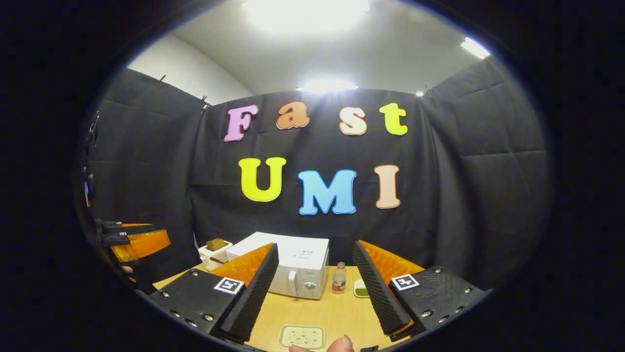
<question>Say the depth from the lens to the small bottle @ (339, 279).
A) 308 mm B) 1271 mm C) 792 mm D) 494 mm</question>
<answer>D) 494 mm</answer>
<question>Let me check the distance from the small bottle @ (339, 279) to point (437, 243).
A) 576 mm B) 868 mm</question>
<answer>A) 576 mm</answer>
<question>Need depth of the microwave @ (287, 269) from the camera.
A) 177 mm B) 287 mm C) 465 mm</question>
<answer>C) 465 mm</answer>
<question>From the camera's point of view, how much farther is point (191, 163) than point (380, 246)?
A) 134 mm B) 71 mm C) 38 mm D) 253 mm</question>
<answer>A) 134 mm</answer>
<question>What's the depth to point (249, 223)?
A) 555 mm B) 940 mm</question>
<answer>B) 940 mm</answer>
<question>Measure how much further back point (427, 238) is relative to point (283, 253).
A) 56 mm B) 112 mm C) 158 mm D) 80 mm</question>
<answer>C) 158 mm</answer>
